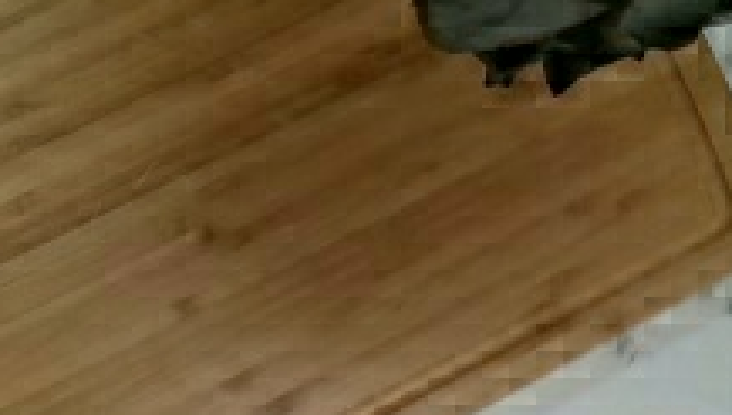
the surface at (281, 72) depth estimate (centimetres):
43
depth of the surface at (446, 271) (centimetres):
41
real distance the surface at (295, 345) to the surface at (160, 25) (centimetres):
14
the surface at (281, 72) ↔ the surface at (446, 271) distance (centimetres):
11
